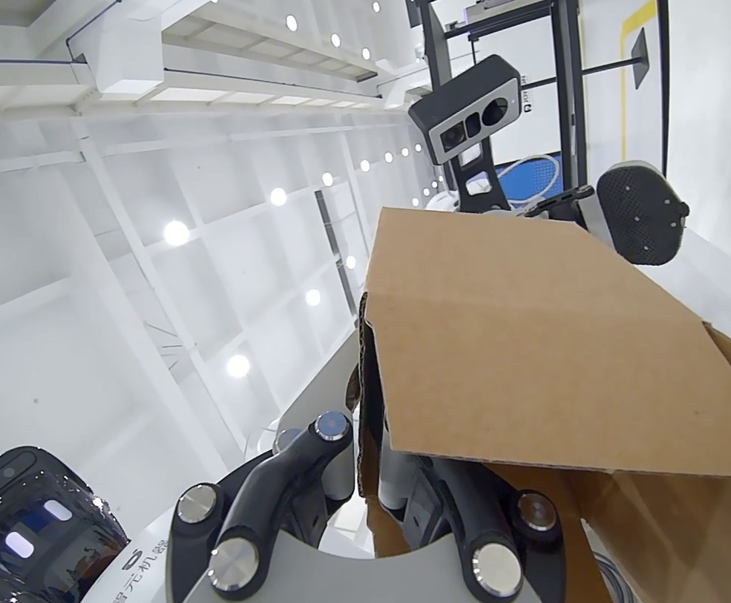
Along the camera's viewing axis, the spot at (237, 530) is 0.06 m out.
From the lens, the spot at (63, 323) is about 2.97 m away.
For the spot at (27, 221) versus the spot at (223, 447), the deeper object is the spot at (223, 447).
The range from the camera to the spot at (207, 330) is 3.87 m.
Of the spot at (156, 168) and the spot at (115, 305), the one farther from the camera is the spot at (156, 168).
